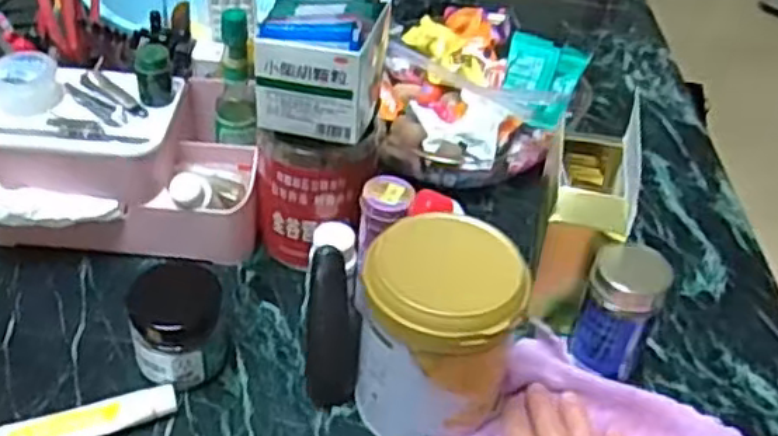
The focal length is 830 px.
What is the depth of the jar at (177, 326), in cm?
60.9
